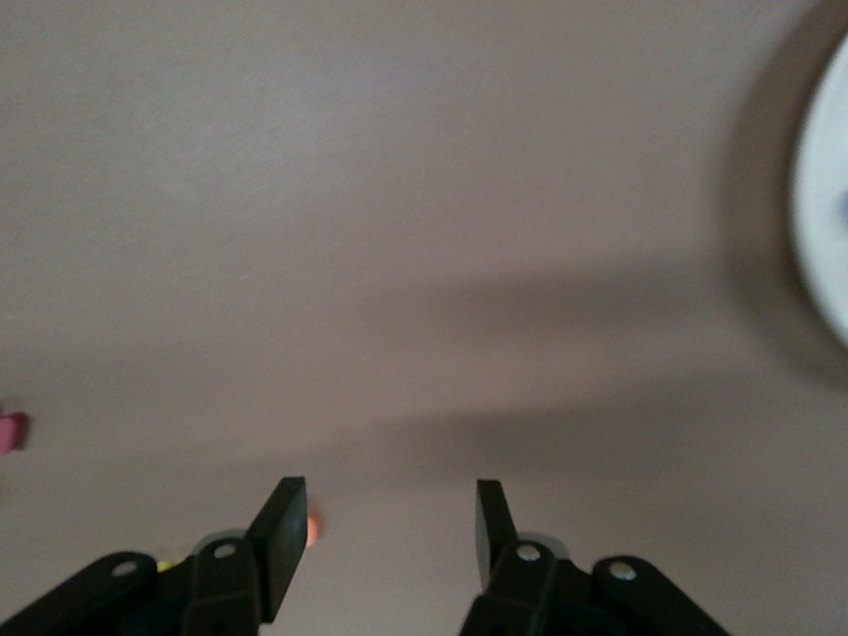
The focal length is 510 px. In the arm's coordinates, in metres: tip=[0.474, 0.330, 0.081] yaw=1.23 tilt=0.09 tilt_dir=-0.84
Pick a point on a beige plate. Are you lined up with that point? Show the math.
Beige plate: at (827, 237)
Going straight down, the gripper lands at: (411, 407)
Error right in the picture ≈ 0.180 m
Error up in the picture ≈ 0.081 m
Picture right, in the arm's axes = (cos(yaw), sin(yaw)) = (cos(1.23), sin(1.23)) = (0.334, 0.942)
Picture up, in the arm's axes = (-sin(yaw), cos(yaw)) = (-0.942, 0.334)
Move = error right · picture right + error up · picture up = 0.180 · (0.334, 0.942) + 0.081 · (-0.942, 0.334) = (-0.016, 0.197) m
Goal = tip + move = (0.474, 0.330) + (-0.016, 0.197) = (0.458, 0.527) m
Length of the move = √((-0.016)² + 0.197²) = 0.198 m
Lined up (within 0.02 m)? 0.198 ≥ 0.02, so no
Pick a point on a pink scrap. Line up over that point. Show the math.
Pink scrap: at (9, 432)
Going straight down, the gripper lands at: (411, 407)
Error right in the picture ≈ -0.199 m
Error up in the picture ≈ -0.011 m
Picture right, in the arm's axes = (cos(yaw), sin(yaw)) = (cos(1.23), sin(1.23)) = (0.334, 0.942)
Picture up, in the arm's axes = (-sin(yaw), cos(yaw)) = (-0.942, 0.334)
Move = error right · picture right + error up · picture up = -0.199 · (0.334, 0.942) + (-0.011) · (-0.942, 0.334) = (-0.056, -0.191) m
Goal = tip + move = (0.474, 0.330) + (-0.056, -0.191) = (0.418, 0.139) m
Length of the move = √((-0.056)² + (-0.191)²) = 0.199 m
Lined up before the move (within 0.02 m)? 0.199 ≥ 0.02, so no
